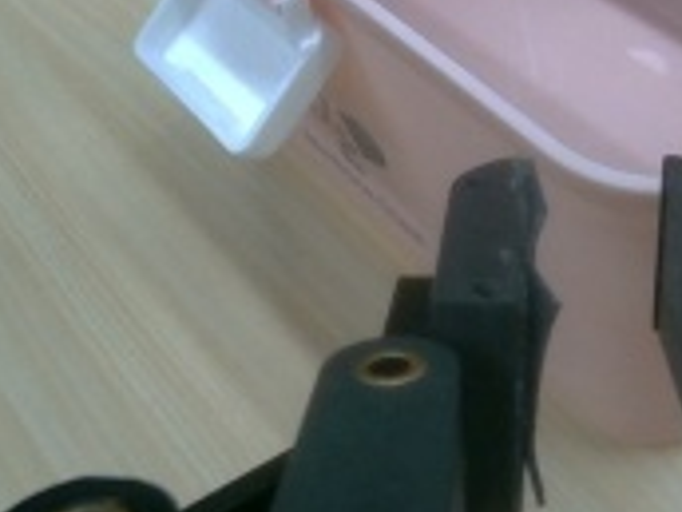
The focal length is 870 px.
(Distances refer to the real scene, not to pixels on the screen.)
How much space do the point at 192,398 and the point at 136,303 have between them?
0.041 metres

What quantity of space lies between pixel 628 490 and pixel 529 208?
6.03 inches

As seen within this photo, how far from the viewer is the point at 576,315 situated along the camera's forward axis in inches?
6.59

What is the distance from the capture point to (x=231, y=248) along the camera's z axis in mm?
294

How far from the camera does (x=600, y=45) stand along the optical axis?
29.6cm

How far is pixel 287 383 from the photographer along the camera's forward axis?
26.2 cm

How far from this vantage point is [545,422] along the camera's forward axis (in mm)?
233

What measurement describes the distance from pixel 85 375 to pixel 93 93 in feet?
0.392

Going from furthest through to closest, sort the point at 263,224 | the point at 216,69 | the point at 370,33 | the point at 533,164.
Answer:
1. the point at 263,224
2. the point at 216,69
3. the point at 370,33
4. the point at 533,164

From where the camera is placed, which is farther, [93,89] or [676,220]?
[93,89]

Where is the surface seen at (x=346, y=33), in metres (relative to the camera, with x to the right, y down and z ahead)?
(0.001, -0.042, 0.165)

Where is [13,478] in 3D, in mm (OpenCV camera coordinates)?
(-89, 61, 271)

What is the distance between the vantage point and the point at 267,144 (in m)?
0.177

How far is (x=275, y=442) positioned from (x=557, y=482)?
0.079 m

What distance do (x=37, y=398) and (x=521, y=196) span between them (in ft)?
0.735

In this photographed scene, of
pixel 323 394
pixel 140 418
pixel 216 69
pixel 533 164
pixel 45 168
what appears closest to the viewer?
pixel 323 394

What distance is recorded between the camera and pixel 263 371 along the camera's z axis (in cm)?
26.6

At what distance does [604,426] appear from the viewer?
0.218 meters

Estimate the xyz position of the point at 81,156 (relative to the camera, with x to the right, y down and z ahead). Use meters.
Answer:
(-0.091, -0.037, 0.332)

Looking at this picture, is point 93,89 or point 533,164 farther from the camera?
point 93,89

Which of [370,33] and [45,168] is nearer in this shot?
[370,33]

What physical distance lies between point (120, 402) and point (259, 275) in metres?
0.053

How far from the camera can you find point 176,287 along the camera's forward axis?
0.291 m
